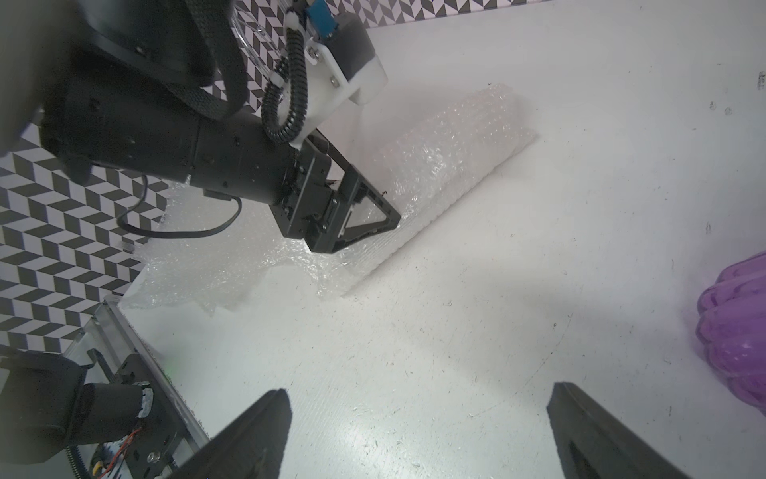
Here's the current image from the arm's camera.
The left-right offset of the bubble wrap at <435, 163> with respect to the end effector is 0.04 metres right.
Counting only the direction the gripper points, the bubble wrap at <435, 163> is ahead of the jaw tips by 0.25 metres.
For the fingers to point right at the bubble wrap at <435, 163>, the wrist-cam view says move up.
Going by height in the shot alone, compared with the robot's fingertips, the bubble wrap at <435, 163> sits higher.
